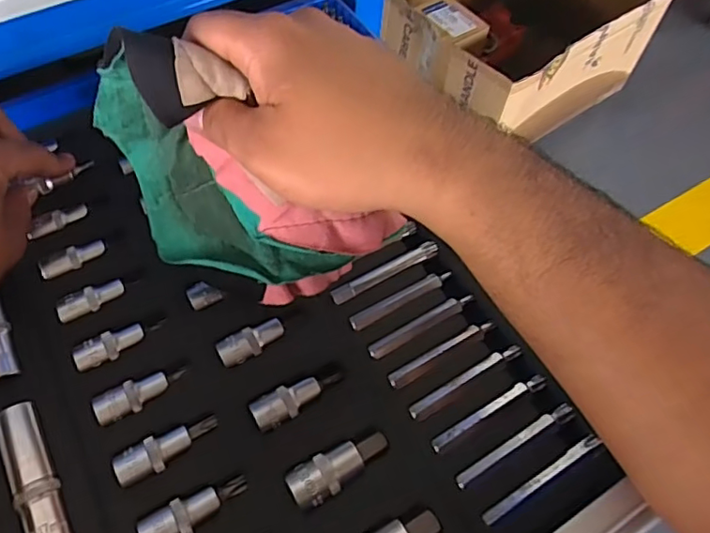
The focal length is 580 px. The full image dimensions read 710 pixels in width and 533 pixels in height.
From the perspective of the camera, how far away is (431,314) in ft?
1.090

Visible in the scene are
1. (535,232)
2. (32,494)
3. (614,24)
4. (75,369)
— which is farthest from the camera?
(614,24)

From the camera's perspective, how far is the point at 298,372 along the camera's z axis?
0.314 metres

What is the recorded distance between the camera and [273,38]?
220 millimetres

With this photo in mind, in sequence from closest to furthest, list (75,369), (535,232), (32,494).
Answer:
(535,232) → (32,494) → (75,369)

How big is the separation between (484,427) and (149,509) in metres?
0.169

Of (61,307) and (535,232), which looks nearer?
(535,232)

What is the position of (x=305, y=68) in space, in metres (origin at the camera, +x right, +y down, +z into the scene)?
(-0.019, -0.077, 0.216)

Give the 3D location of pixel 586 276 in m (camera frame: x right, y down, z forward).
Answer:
(0.082, 0.003, 0.214)

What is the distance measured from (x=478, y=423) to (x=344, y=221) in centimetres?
12.6

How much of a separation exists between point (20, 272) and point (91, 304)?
0.170 ft

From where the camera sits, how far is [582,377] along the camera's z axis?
23.5 cm

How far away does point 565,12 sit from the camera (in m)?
1.225

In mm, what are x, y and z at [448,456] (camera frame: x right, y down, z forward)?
(46, 93, 298)

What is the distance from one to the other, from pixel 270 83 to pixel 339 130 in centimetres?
3.4

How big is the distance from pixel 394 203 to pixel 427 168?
0.062 feet

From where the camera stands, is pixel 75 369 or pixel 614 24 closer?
pixel 75 369

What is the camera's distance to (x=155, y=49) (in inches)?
8.99

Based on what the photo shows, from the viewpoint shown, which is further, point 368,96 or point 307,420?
point 307,420

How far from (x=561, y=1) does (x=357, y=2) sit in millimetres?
951

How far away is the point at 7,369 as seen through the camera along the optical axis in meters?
0.302

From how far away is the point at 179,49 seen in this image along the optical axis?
23.4 centimetres

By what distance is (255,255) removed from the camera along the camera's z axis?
0.968ft
